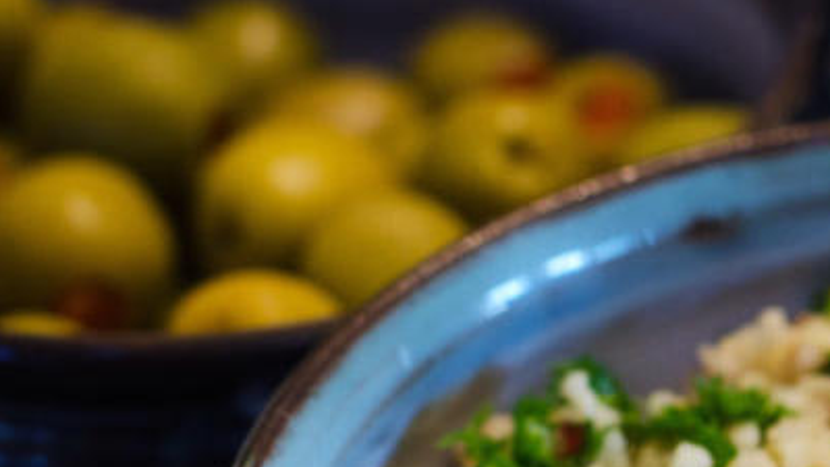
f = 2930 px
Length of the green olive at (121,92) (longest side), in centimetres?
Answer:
Roughly 2.7 cm at its longest.
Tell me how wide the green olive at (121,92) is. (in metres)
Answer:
Looks like 0.019 m.
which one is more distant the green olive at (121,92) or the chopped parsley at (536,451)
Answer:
The green olive is further.
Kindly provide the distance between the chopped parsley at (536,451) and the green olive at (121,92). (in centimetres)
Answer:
Looks like 12.0 cm.
